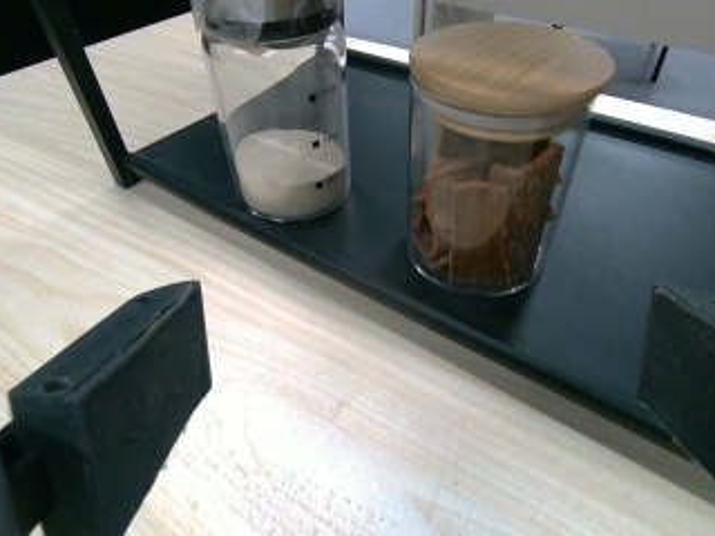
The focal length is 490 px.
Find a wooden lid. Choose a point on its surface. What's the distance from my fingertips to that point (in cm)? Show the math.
Where the fingertips would meet: pixel (415, 296), depth ≈ 11.2 cm
Wooden lid: pixel (510, 68), depth ≈ 15.6 cm
Forward = object depth − fingertip depth = 15.6 − 11.2 = 4.4 cm
Right of the fingertips ≈ 3.4 cm
Down from the fingertips ≈ -7.1 cm
Distance = √(forward² + right² + down²) = √(4.4² + 3.4² + (-7.1)²) = 9.0 cm
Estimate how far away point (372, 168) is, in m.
0.274
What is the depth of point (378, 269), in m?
0.216
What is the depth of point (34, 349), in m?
0.195
